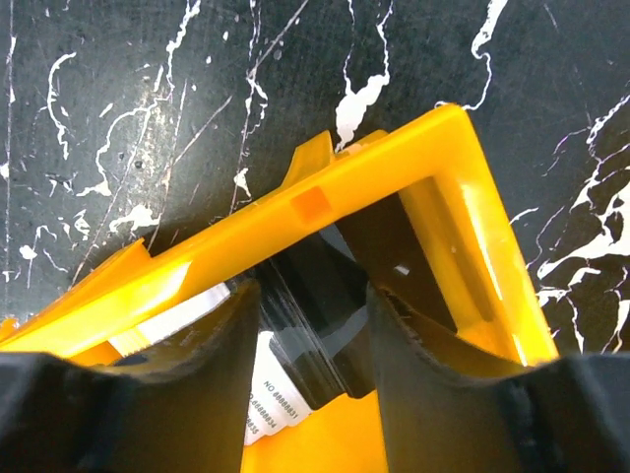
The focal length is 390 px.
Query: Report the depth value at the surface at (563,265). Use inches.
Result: ~6.7 inches
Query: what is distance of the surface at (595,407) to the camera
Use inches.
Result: ~1.3 inches
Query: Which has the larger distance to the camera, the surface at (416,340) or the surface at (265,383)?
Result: the surface at (265,383)
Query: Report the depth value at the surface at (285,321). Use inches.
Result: ~6.7 inches
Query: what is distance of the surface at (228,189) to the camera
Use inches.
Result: ~6.2 inches
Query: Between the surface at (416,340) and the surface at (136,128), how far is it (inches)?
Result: ~5.1 inches
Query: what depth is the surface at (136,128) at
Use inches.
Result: ~5.9 inches
